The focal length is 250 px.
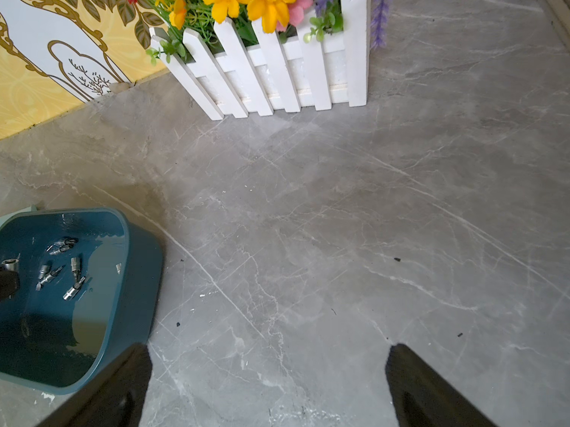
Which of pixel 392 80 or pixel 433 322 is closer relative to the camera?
pixel 433 322

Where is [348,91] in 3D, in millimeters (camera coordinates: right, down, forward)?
(66, -121, 278)

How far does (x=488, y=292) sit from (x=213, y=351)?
0.803ft

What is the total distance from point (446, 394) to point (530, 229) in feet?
0.691

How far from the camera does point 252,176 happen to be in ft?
1.003

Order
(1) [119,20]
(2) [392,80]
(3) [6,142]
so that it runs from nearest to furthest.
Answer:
(2) [392,80] → (1) [119,20] → (3) [6,142]

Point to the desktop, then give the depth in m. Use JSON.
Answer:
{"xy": [324, 239], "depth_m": 0.260}

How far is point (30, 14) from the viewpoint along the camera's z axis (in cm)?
34.5

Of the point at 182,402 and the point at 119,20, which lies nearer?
the point at 182,402

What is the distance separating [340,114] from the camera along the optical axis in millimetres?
299

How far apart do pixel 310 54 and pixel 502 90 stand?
185 mm

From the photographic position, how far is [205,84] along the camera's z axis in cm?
29.4

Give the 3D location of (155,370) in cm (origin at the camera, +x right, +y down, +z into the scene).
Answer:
(-14.0, 15.7, 26.4)

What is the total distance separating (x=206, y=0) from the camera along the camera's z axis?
0.593 ft

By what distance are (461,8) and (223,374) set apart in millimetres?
441

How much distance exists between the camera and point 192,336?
10.41 inches

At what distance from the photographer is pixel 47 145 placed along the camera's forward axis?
45.2cm

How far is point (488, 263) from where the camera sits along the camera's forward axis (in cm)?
22.0
